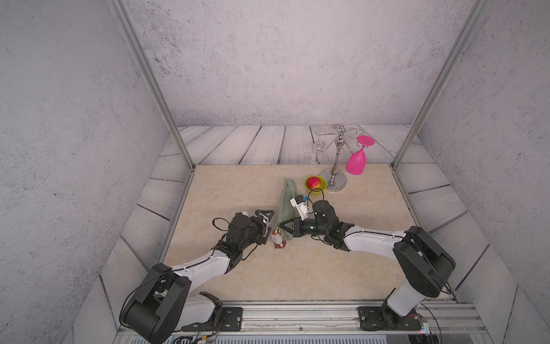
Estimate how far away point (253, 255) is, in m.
0.90
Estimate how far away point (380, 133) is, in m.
1.12
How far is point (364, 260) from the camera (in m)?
0.89
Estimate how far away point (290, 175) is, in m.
1.19
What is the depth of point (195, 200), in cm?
109.0
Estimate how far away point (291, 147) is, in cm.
118.0
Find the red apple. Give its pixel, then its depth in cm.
(314, 184), 106.7 cm
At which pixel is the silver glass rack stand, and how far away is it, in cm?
(334, 179), 114.8 cm
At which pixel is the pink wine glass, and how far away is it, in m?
(355, 164), 0.992 m
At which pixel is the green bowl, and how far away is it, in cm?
(315, 185), 106.6 cm
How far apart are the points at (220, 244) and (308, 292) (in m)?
0.38
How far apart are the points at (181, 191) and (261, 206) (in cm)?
47.3
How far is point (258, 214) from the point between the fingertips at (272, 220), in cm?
10.0
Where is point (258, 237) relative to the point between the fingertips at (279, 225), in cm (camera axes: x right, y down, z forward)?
-7.5, 2.9, -6.2
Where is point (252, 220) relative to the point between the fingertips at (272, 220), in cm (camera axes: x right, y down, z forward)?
-7.2, -1.1, -7.9
